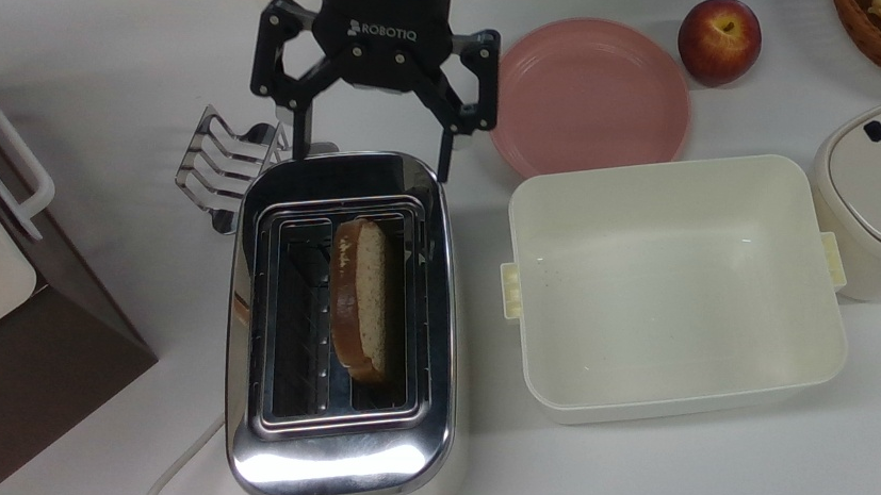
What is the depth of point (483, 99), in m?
0.583
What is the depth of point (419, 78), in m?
0.571
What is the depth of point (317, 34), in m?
0.566
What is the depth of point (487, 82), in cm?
57.8
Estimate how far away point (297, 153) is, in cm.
60.6
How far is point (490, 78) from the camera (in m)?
0.576
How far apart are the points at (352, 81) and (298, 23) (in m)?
0.046
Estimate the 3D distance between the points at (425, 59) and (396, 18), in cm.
4.3
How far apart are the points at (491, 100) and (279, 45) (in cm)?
13.1
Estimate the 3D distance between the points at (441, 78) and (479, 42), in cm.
4.3
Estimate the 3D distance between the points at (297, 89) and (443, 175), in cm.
10.5
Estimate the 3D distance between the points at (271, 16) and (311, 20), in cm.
2.3
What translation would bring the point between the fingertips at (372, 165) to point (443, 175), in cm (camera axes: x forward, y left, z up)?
-1.0, -4.8, -0.6
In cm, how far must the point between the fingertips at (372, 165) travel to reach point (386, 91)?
6.1
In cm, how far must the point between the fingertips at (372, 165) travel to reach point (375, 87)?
6.3
